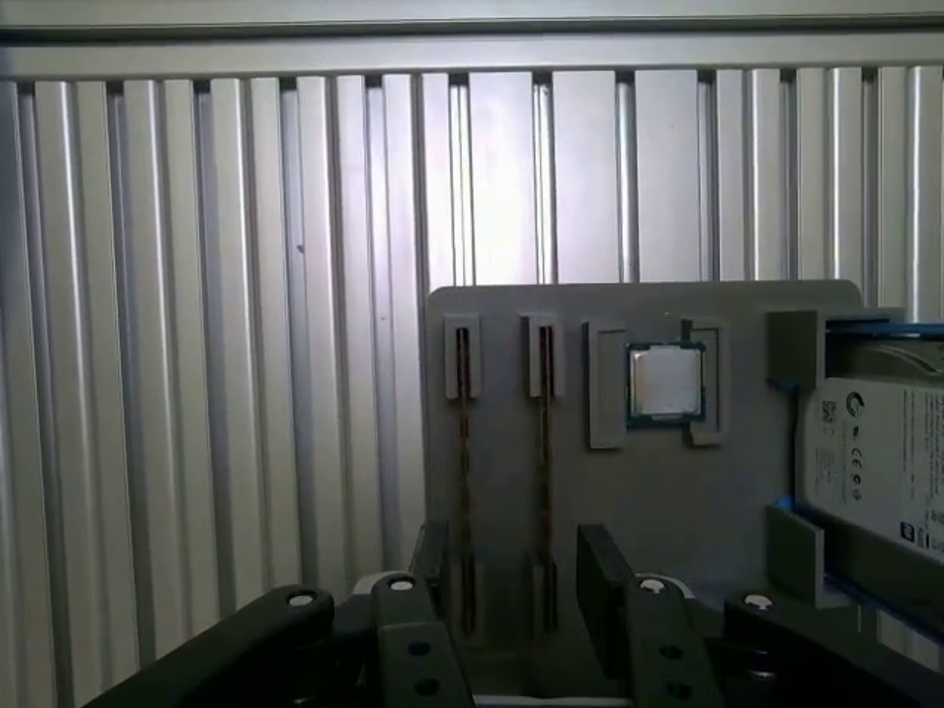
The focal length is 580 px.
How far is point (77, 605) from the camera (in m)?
0.28
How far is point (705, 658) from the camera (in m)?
0.08
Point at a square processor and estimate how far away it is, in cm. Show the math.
Location: (667, 387)
Opposite edges: (665, 344), (665, 425)
Size in the image = 425 - 344 = 81 px
True size ≈ 3.7 cm
Depth = focal length · true size / size in the image = 580 · 3.7 / 81 = 26.5 cm
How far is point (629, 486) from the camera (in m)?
0.27
